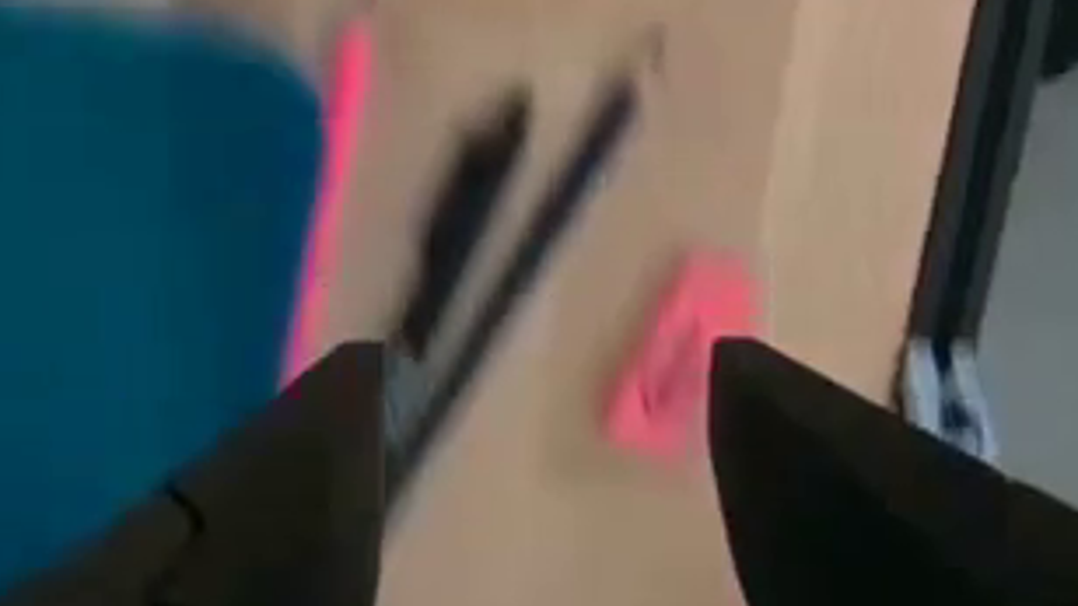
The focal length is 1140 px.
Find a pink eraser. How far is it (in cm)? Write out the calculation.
Position in the image: (708, 310)
Endpoints: (639, 450), (735, 263)
Size in the image = sqrt((735 - 639)**2 + (450 - 263)**2) = 210 px
True size ~ 5.4 cm
Depth = focal length * true size / size in the image = 1140 * 5.4 / 210 = 29.3 cm
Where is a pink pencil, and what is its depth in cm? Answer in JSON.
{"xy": [351, 50], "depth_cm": 25.2}
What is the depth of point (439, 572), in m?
0.294
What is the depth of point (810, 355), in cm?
29.1
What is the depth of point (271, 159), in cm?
25.6
